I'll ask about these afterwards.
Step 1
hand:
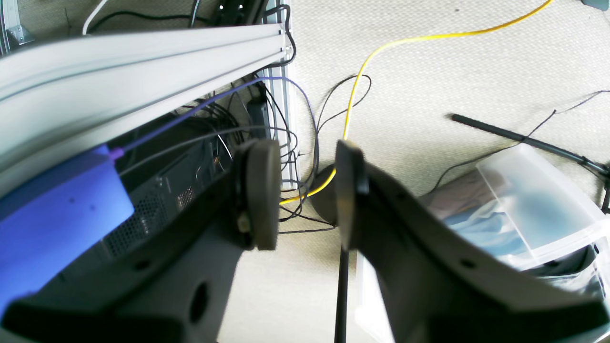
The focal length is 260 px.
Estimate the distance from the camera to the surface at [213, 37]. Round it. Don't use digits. Twenty-eight centimetres
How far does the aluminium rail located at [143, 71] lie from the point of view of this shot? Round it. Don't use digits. Nineteen centimetres
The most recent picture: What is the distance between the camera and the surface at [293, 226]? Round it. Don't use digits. Eighty centimetres
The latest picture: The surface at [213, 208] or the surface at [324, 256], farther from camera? The surface at [324, 256]
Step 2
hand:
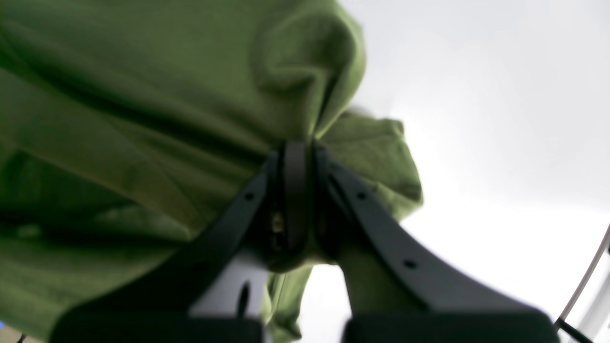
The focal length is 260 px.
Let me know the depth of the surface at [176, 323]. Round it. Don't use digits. Four centimetres
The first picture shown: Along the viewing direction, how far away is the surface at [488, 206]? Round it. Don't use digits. Fifty-six centimetres
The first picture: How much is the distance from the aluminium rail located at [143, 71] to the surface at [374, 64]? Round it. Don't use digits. Forty-nine centimetres
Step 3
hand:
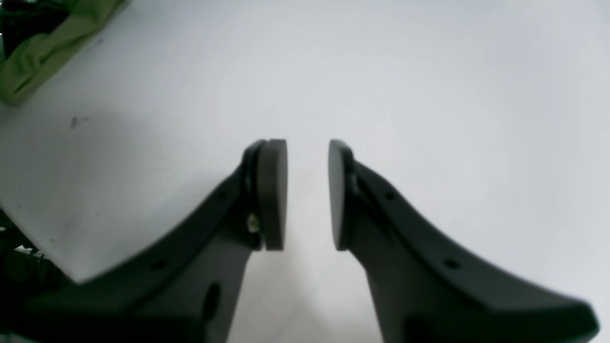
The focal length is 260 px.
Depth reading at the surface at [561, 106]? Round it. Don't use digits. Sixteen centimetres
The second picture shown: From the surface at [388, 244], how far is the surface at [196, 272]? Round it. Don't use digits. Four centimetres
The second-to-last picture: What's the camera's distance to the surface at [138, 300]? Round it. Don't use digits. Five centimetres
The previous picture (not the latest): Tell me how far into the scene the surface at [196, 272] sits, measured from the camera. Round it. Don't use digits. Six centimetres
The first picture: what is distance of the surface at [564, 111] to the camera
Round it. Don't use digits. Fifty-five centimetres
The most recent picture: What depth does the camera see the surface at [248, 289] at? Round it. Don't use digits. Fifteen centimetres
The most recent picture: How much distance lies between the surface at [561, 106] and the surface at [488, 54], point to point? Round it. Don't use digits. Six centimetres
